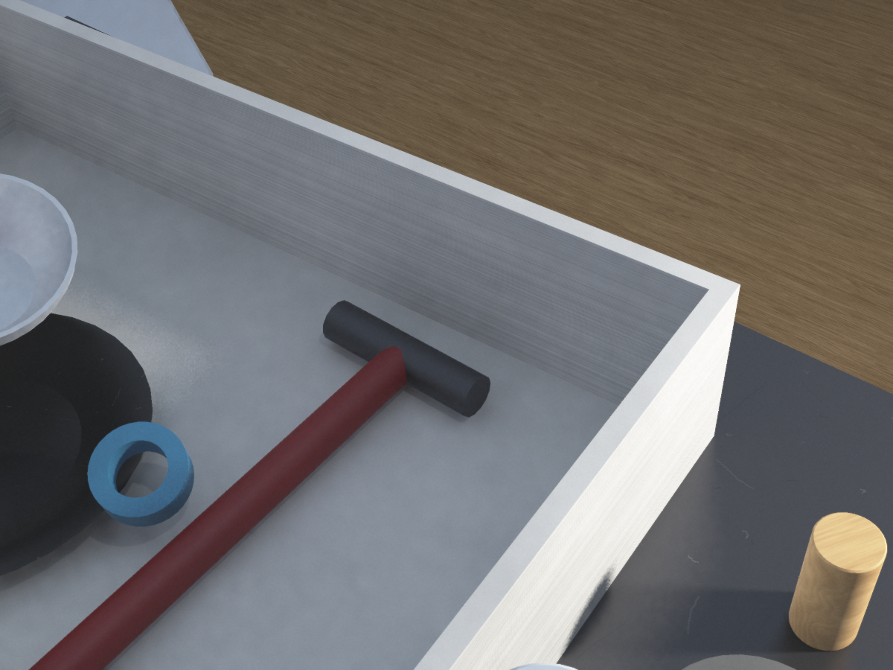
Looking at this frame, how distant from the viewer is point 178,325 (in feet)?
2.587

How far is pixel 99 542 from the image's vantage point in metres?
0.671

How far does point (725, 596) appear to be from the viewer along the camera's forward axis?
0.633 metres

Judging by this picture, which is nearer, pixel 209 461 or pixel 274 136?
pixel 209 461

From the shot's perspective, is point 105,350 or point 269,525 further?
point 105,350

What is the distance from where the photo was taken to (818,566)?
57.1 centimetres

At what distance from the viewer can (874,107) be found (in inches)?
97.61

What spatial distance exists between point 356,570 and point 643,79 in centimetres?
209.8

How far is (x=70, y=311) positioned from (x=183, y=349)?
0.089 meters

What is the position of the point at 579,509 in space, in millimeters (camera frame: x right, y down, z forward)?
(59, 77, 541)

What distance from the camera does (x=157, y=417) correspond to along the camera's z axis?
0.734m

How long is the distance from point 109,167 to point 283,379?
263 mm

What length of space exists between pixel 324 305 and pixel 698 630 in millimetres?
320

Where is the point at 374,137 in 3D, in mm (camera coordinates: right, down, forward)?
(-146, -401, 2481)

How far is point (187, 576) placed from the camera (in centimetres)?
63.2

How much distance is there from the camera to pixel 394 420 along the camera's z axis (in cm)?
72.4

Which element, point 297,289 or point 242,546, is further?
point 297,289
